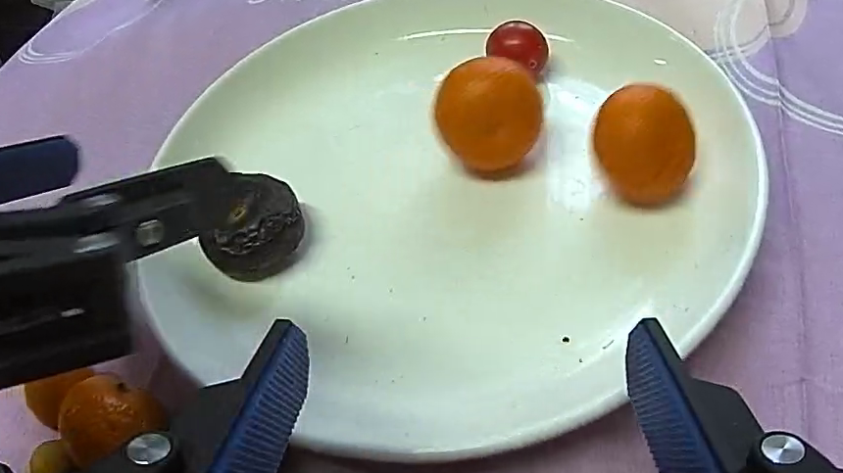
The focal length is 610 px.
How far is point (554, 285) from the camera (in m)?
0.21
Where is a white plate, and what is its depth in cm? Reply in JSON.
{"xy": [463, 310], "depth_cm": 21.1}
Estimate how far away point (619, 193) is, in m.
0.24
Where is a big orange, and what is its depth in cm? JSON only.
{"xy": [490, 103], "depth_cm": 23.6}
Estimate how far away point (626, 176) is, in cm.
21.7
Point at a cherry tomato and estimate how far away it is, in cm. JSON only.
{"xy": [517, 40], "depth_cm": 28.6}
